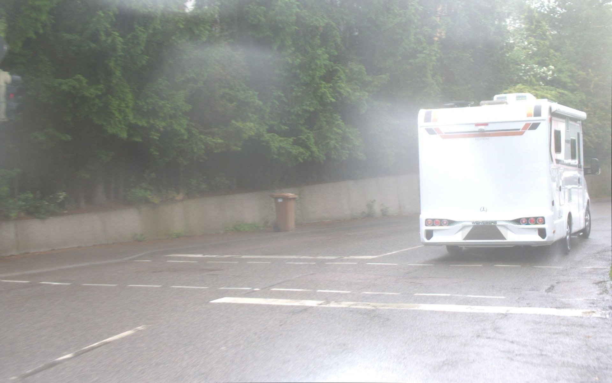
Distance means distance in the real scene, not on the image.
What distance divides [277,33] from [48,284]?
45.6ft

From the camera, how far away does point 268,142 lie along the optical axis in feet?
88.9

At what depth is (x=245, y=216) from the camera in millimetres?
27804

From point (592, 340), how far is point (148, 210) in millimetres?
15014

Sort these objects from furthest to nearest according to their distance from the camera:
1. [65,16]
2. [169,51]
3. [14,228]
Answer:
[169,51] → [65,16] → [14,228]

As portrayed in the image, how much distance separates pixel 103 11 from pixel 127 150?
3.69m

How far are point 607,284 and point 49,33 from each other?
1156 centimetres

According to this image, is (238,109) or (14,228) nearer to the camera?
(14,228)

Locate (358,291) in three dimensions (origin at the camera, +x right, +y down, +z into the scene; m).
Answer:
(0.73, 1.38, 14.57)

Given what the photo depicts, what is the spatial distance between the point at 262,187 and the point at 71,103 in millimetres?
9508

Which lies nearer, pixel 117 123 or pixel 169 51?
pixel 117 123

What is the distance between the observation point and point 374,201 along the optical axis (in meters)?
33.9

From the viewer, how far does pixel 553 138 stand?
17.3 metres

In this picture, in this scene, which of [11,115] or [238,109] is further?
[238,109]

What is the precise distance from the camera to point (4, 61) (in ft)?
68.8

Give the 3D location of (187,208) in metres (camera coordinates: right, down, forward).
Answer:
(-2.72, 0.49, 25.50)

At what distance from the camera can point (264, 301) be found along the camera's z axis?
13230 mm

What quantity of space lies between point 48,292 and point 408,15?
78.7ft

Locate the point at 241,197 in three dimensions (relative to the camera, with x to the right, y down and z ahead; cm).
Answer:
(-158, 24, 2771)

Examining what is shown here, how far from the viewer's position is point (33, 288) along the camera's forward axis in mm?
14709

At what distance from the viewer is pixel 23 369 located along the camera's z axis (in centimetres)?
864

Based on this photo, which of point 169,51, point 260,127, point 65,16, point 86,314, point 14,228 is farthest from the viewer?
point 260,127

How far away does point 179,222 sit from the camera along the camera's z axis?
2497cm
